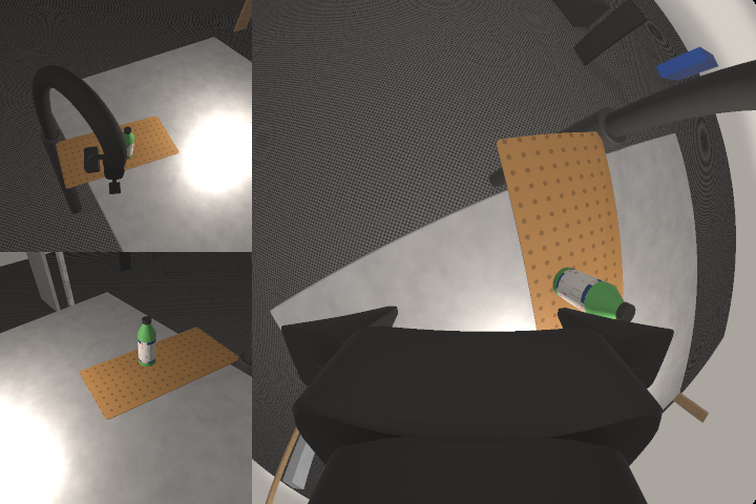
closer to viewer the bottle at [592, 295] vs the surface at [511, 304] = bottle at [592, 295]
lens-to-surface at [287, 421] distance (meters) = 0.993
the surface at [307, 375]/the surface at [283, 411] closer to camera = surface at [307, 375]
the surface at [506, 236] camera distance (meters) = 0.397
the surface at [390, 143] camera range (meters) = 1.062
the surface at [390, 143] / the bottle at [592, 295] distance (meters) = 1.247
